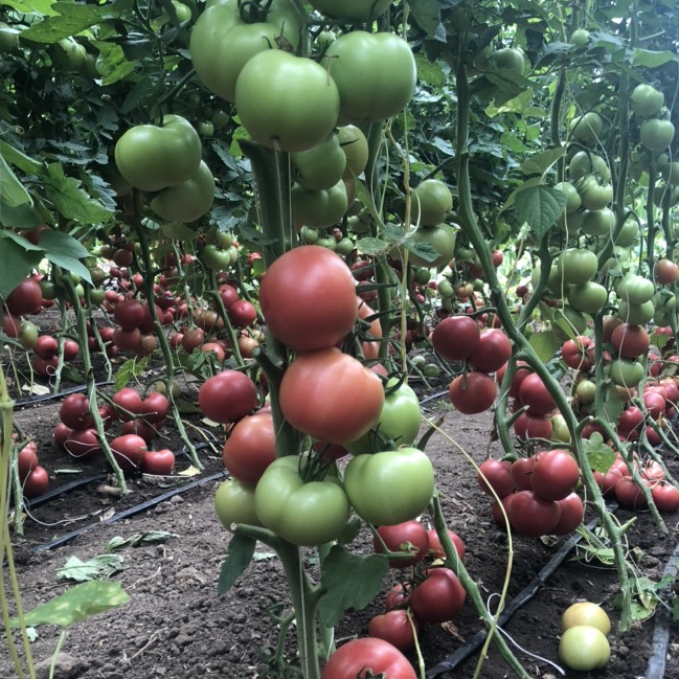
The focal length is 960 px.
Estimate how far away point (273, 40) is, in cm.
56.9
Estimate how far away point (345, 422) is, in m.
0.593
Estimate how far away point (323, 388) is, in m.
0.592
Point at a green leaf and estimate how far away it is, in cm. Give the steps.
Pixel: (78, 604)
Edges: (24, 619), (125, 590)
Size in pixels = √((125 - 24)² + (619 - 590)²) = 105 px
Actual size ≈ 6.9 cm
Distance = focal length × actual size / size in pixels = 960 × 6.9 / 105 = 63.1 cm
